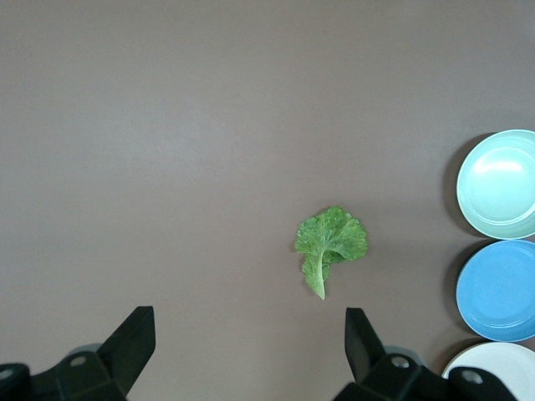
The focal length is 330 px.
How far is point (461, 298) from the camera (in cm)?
61.1
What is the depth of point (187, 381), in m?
0.665
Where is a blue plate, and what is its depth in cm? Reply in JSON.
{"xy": [499, 290], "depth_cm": 61.8}
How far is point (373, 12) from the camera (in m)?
0.577
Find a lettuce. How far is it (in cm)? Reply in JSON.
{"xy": [330, 241], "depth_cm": 60.4}
